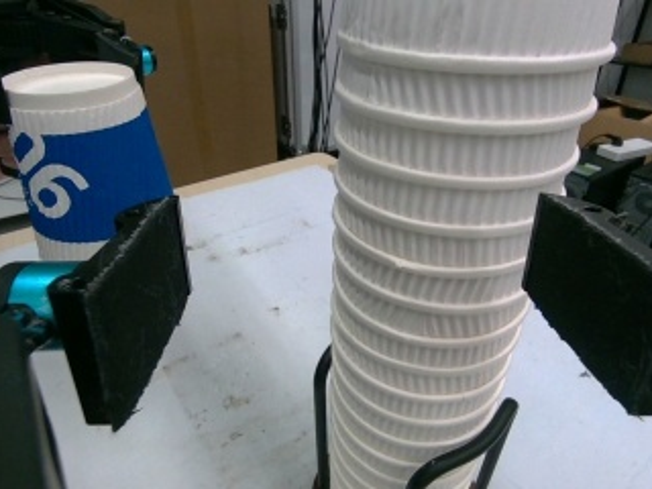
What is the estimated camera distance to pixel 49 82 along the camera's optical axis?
0.621 feet

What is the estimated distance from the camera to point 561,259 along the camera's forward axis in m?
0.095

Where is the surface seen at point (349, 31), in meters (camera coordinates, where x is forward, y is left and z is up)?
(0.122, -0.007, 0.059)

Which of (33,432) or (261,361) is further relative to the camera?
(261,361)

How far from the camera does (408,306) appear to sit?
0.144 metres

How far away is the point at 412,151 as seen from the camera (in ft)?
0.390

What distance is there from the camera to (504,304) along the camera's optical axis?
143 mm

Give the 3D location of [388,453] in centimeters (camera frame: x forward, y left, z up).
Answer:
(18.8, -2.6, -8.9)

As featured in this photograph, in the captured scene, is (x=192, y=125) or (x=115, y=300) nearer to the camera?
(x=115, y=300)

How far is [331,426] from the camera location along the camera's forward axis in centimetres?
22.7

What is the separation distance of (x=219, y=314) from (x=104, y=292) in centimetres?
39.2

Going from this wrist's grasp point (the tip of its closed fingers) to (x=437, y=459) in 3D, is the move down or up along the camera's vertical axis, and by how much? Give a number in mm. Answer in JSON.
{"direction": "down", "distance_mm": 80}

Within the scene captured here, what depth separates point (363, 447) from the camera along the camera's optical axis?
0.641 feet

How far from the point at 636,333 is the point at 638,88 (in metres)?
3.805

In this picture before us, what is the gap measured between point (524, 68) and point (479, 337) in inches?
3.40

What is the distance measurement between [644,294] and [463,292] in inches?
2.59

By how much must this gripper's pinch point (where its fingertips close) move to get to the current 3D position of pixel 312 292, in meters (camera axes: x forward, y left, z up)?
(0.364, 0.022, -0.045)

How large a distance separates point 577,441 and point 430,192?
0.981ft

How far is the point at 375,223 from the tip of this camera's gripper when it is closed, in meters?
0.030

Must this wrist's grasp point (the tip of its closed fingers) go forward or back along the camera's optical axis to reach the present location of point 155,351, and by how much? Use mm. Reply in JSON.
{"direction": "back", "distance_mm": 27}

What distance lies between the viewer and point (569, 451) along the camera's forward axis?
1.040 ft

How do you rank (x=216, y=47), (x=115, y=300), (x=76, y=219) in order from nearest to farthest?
(x=115, y=300) < (x=76, y=219) < (x=216, y=47)

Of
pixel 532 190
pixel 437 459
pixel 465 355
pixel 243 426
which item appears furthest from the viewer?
pixel 243 426

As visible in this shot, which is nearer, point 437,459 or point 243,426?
point 437,459

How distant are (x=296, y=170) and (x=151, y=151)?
56.4 centimetres

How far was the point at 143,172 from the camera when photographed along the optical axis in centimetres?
21.0

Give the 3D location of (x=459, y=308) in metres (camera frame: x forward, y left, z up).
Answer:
(0.140, -0.042, -0.020)
